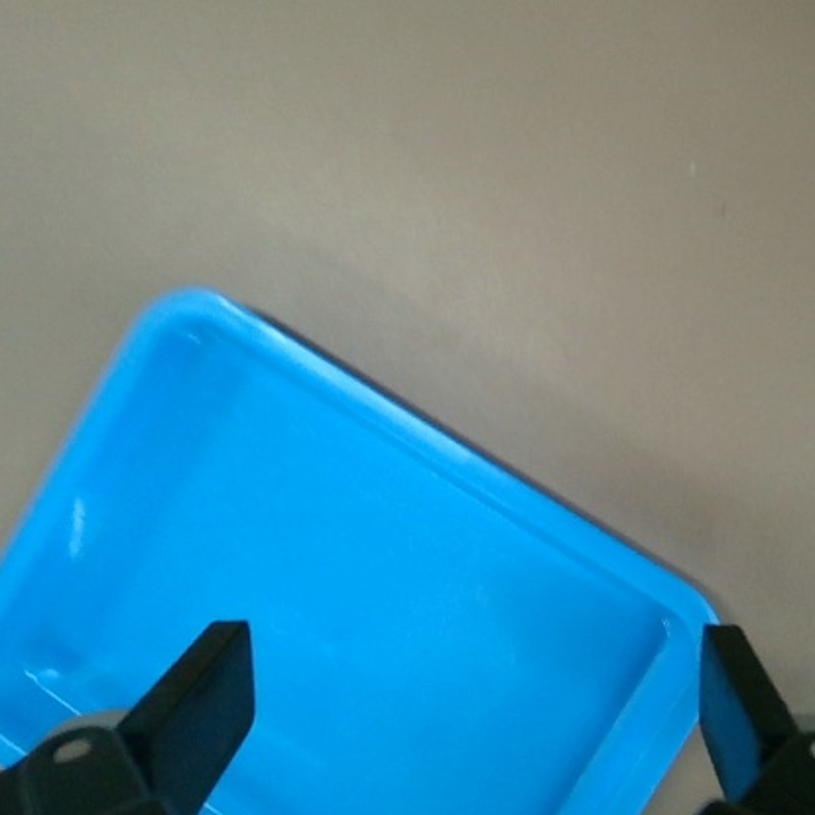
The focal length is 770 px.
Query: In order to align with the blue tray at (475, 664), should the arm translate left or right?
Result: left
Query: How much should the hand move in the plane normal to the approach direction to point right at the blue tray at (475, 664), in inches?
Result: left by 0.6 inches and down by 4.0 inches
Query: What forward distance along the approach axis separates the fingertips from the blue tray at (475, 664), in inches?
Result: 8.5 inches
